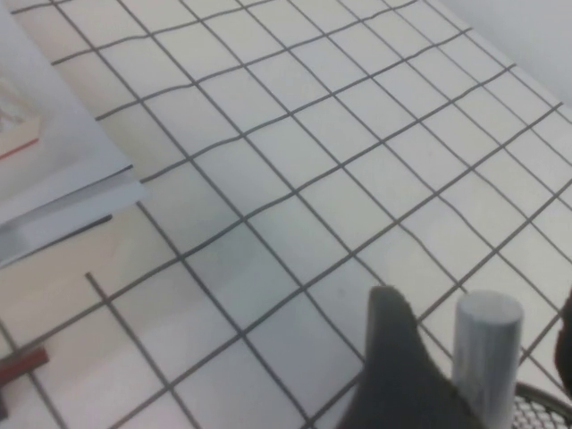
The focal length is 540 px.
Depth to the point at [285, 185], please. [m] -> It's 0.326 meters away.
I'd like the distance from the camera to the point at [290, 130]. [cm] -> That's 35.5 centimeters.
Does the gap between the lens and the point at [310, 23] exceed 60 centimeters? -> no
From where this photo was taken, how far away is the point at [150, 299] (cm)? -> Depth: 26.3 centimeters.
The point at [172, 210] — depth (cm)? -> Roughly 29.6 centimeters.
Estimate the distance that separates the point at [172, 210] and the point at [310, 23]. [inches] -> Roughly 8.7 inches in a straight line.
